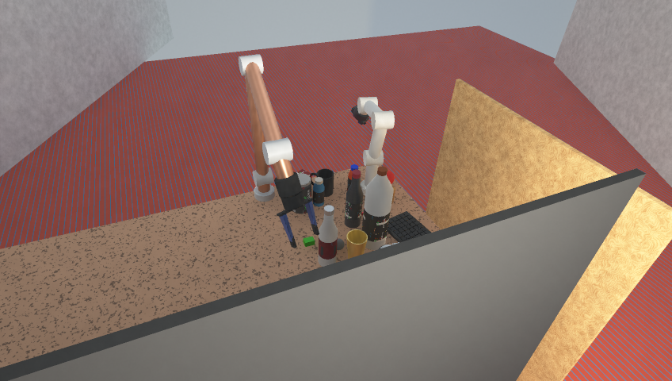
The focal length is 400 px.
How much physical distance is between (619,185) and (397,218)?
80.1 cm

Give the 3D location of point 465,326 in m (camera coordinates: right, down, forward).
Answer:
(0.281, 0.294, 0.873)

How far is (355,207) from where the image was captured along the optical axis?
1418mm

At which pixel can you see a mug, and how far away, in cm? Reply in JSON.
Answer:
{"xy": [326, 182], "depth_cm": 157.2}

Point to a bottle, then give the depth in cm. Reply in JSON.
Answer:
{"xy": [353, 202], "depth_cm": 140.3}

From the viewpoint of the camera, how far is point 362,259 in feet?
1.944

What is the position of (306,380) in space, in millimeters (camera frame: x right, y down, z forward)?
(-53, 337, 716)

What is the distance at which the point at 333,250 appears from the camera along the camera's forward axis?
128.4cm

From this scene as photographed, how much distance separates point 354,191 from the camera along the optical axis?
1.386m

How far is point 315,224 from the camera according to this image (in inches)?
45.38

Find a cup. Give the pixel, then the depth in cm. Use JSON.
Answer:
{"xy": [357, 239], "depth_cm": 134.2}

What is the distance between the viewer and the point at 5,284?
1.226m

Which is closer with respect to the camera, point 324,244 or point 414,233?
point 324,244

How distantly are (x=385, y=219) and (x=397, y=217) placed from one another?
203 millimetres

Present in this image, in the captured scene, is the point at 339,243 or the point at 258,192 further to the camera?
the point at 258,192

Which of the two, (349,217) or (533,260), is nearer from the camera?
(533,260)

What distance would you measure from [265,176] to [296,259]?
356 mm

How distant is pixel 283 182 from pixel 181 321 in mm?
592

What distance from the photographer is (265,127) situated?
3.598 ft

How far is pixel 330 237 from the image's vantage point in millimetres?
1242
